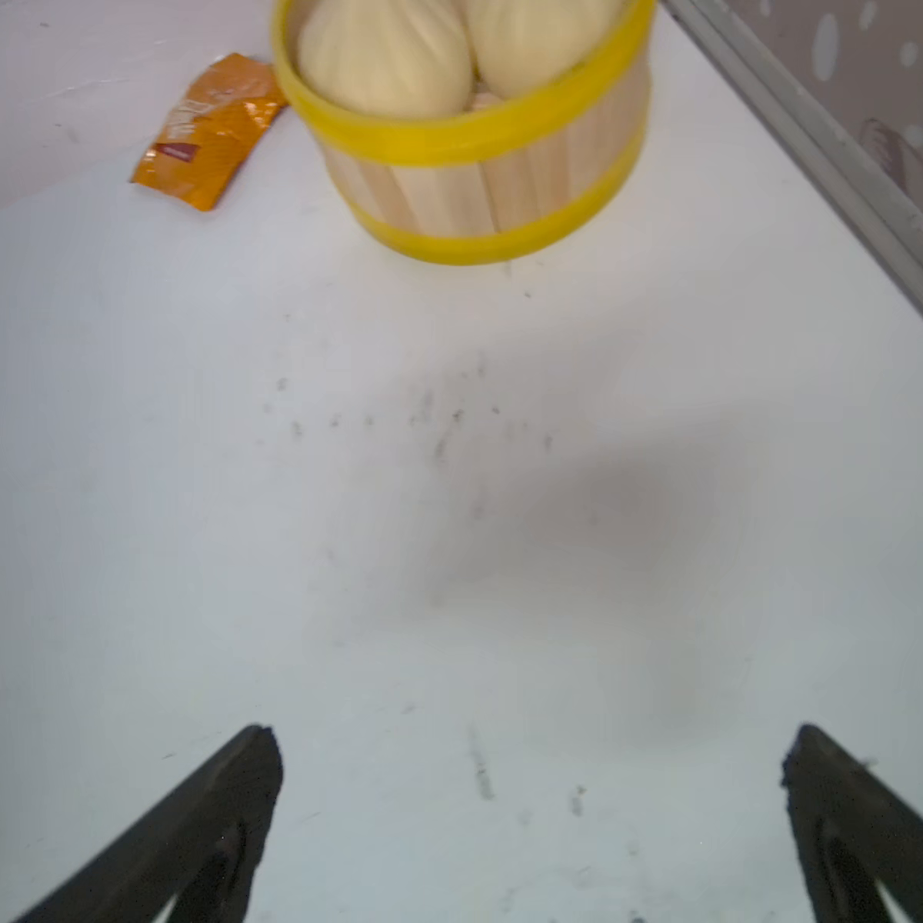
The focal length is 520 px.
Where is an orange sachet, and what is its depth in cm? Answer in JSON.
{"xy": [209, 132], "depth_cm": 28.5}
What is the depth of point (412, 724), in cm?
18.3
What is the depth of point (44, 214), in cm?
30.4
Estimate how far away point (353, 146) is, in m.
0.205
